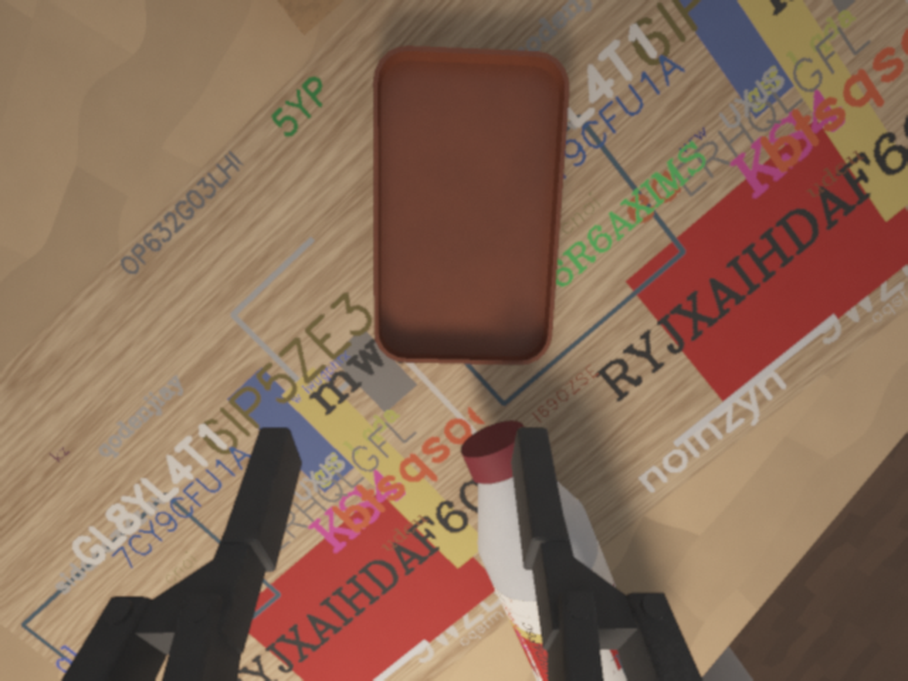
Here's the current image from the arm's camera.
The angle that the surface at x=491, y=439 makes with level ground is 90 deg.
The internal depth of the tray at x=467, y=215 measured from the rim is 1.0 centimetres.
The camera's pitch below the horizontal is 79 deg.
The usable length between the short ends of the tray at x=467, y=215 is 12.6 centimetres.
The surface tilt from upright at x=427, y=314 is 90 deg.
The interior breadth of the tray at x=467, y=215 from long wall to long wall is 7.6 centimetres.
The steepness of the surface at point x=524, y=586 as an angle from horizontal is 25 deg.
